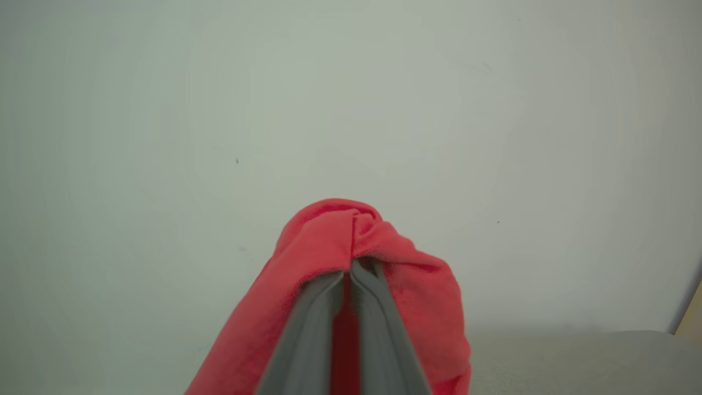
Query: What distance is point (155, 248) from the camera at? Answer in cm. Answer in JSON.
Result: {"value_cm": 46.1}
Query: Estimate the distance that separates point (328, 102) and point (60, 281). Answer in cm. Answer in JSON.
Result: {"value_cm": 56.2}
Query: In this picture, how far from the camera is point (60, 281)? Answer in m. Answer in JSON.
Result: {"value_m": 0.436}
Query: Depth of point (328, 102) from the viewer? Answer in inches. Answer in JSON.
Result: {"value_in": 18.4}
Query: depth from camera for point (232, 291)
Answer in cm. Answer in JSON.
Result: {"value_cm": 51.1}
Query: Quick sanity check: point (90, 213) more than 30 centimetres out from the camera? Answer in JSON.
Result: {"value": true}
